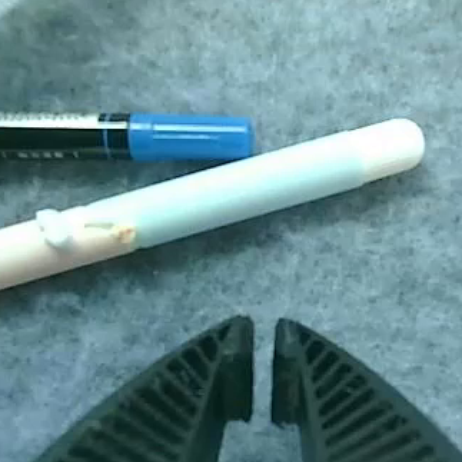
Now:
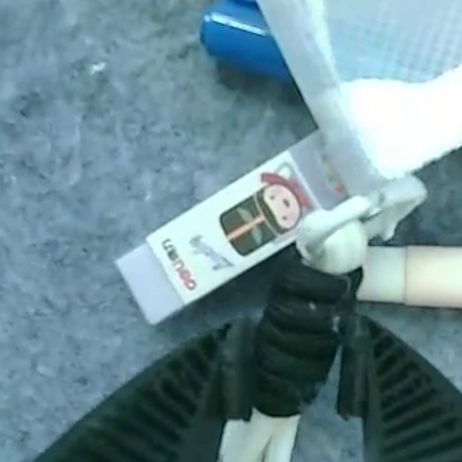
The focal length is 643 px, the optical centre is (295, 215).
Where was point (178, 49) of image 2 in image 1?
out of view
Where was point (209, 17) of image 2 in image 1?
out of view
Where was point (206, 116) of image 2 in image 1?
out of view
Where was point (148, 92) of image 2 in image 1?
out of view
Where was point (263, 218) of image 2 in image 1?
out of view
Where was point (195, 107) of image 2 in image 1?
out of view
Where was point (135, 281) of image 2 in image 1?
out of view
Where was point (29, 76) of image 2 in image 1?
out of view
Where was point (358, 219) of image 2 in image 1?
out of view
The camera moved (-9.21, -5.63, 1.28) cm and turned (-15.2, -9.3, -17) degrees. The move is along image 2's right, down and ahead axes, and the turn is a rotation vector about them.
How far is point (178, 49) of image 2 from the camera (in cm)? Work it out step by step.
Match in image 1: out of view, so can't triangulate
Estimated depth ≈ 14.0 cm
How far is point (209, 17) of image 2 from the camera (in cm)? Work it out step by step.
Match in image 1: out of view, so can't triangulate
Estimated depth ≈ 12.8 cm
